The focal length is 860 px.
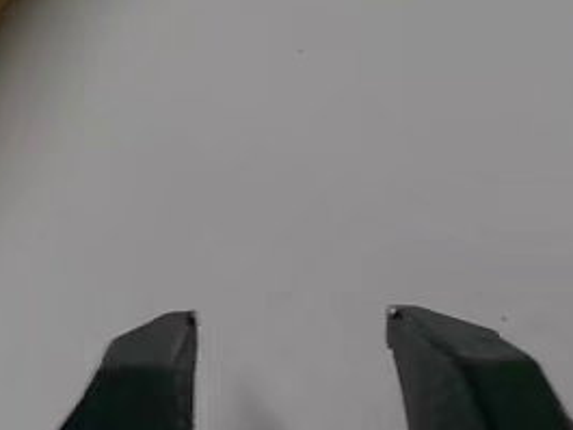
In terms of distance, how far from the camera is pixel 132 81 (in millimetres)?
157

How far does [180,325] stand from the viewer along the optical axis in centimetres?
8.8

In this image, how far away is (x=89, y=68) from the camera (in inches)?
6.25

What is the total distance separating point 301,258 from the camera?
0.434 ft

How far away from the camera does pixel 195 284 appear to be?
0.13 m

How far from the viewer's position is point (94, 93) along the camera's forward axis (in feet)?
0.51

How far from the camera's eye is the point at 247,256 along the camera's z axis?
0.437ft

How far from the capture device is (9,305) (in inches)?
5.10

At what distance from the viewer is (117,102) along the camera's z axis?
6.05 inches
